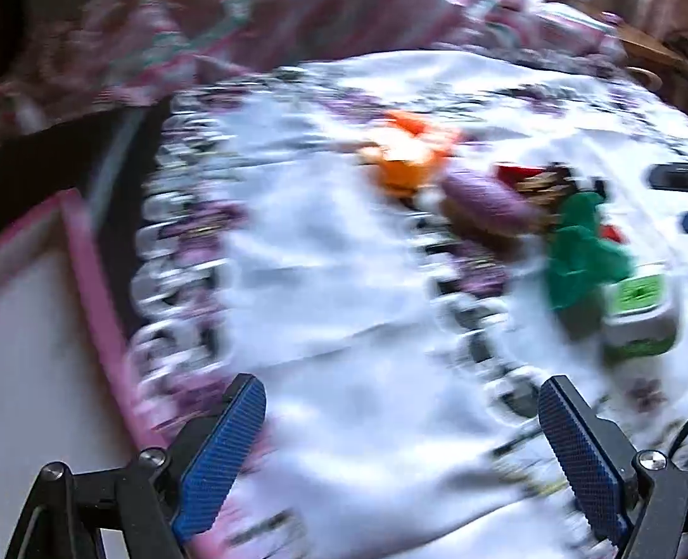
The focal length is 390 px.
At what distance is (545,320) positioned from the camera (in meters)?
0.22

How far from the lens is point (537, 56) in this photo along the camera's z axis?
0.46m

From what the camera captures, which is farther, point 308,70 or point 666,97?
point 666,97

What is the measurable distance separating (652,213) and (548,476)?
290 millimetres

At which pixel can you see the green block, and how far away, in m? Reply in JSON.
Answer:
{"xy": [579, 263], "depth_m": 0.212}

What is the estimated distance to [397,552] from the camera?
0.14 m

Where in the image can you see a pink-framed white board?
(25, 365)

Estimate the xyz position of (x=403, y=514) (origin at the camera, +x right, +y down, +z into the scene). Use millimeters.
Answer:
(23, 106, 151)

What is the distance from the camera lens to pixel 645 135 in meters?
0.38

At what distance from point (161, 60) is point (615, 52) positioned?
76.2 centimetres

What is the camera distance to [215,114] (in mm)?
346

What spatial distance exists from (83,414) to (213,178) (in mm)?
195

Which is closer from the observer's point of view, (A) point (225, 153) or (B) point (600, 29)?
(A) point (225, 153)

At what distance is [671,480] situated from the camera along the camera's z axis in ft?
0.16

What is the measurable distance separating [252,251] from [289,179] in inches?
2.95

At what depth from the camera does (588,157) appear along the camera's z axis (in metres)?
0.33

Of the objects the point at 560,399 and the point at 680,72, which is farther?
the point at 680,72

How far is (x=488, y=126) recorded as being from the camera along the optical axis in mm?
344

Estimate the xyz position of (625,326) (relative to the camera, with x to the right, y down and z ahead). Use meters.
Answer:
(0.164, 0.029, 0.185)

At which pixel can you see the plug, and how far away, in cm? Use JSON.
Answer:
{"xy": [642, 314], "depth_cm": 17.8}
